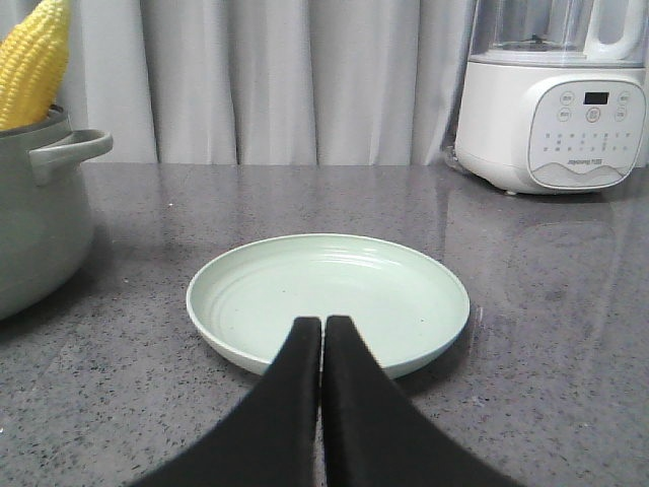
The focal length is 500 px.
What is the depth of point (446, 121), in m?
0.808
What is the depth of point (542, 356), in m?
0.343
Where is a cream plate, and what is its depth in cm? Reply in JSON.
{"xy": [407, 303], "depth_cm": 38.6}
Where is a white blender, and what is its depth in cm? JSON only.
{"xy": [553, 109], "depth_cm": 60.4}
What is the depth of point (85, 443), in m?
0.263
